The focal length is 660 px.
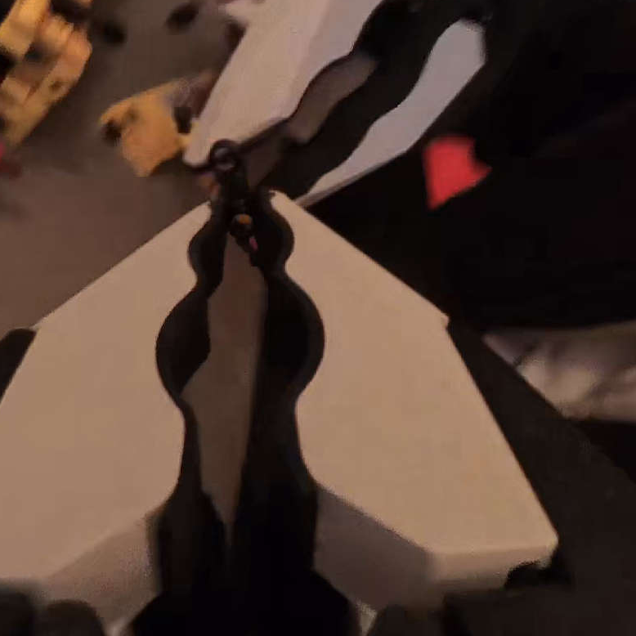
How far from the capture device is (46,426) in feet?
0.26

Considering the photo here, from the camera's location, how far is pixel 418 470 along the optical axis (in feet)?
0.26

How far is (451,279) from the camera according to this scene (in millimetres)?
463

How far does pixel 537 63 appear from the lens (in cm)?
43.0

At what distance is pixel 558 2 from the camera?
0.23 metres

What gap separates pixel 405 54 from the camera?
0.647ft

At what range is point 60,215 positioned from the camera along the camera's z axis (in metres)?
0.20
